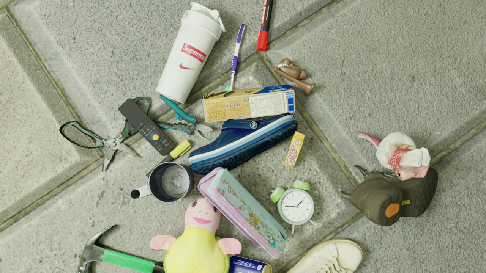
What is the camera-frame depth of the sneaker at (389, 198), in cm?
76.7
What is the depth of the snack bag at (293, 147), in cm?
77.8
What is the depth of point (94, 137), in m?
0.81
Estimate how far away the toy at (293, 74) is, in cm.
81.0
